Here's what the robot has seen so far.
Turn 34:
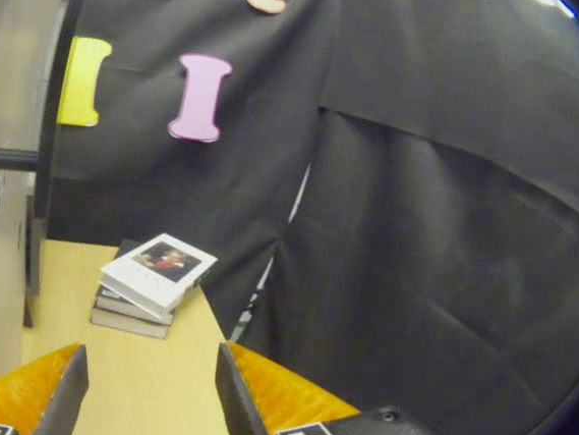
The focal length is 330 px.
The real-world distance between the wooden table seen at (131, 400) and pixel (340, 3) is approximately 152.1 cm.
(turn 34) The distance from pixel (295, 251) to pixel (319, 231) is 13.3 cm.
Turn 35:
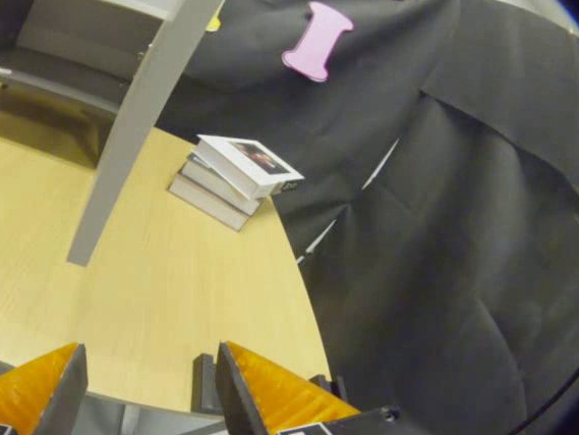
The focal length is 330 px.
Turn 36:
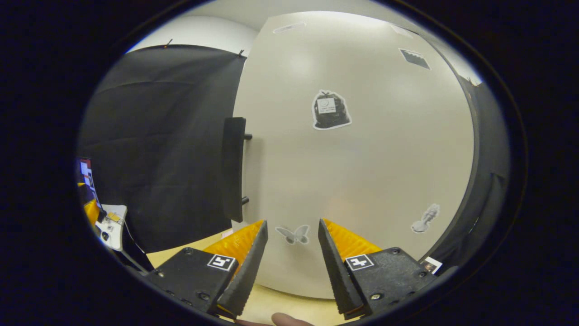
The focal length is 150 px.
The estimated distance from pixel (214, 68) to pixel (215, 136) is 59.1 cm.
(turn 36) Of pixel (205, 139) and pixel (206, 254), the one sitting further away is pixel (205, 139).
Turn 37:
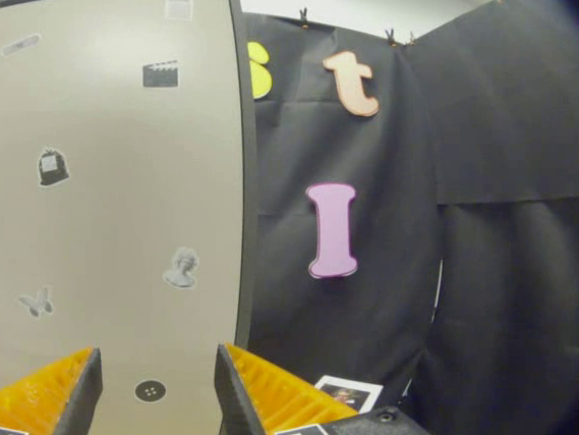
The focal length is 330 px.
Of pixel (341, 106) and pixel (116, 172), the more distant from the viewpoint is pixel (341, 106).
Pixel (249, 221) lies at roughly 32.6 cm from the camera.
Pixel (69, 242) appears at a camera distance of 25.4 cm.
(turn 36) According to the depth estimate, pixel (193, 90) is 63.3 cm from the camera.
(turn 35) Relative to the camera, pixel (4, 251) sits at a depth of 22.3 cm.
